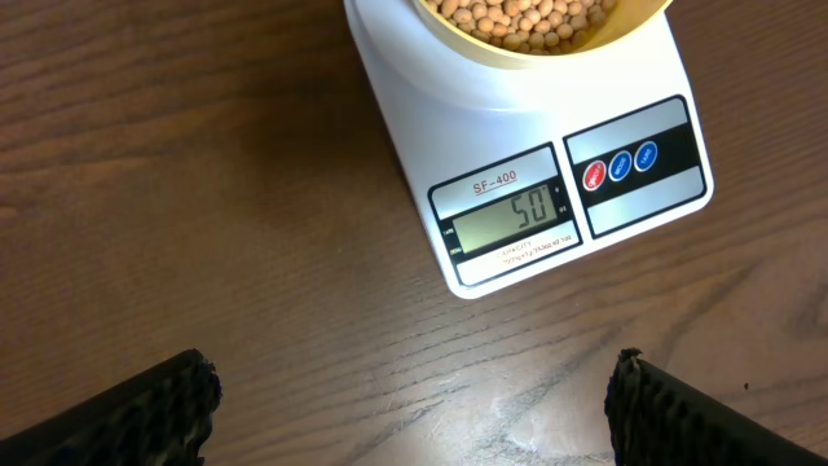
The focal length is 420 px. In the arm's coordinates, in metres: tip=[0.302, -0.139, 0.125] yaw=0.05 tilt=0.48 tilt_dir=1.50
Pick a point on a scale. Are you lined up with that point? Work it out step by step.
Scale: at (553, 154)
Where the gripper would land: (400, 300)
Offset right in the image ≈ 0.075 m
Offset up in the image ≈ 0.076 m
Image right, in the arm's axes = (cos(yaw), sin(yaw)) = (cos(0.05), sin(0.05)) = (0.999, 0.050)
Image up, in the arm's axes = (-sin(yaw), cos(yaw)) = (-0.050, 0.999)
Move = offset right × image right + offset up × image up = 0.075 × (0.999, 0.050) + 0.076 × (-0.050, 0.999) = (0.071, 0.080) m
New position = tip + move = (0.302, -0.139) + (0.071, 0.080) = (0.373, -0.059) m
Distance to move = √(0.071² + 0.080²) = 0.107 m
Lined up (within 0.02 m)? 0.107 ≥ 0.02, so no
